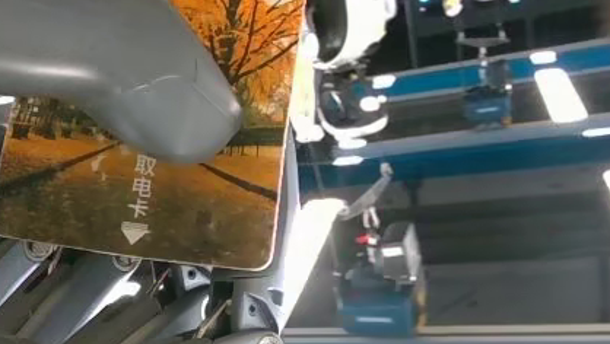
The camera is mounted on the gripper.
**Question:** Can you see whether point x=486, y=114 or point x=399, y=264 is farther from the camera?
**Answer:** point x=486, y=114

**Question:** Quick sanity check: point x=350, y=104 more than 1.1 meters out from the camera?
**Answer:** Yep.

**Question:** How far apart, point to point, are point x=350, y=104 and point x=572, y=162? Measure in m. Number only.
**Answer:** 2.46

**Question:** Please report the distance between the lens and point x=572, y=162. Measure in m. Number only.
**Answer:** 4.10

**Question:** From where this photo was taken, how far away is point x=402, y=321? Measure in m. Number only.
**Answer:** 2.17

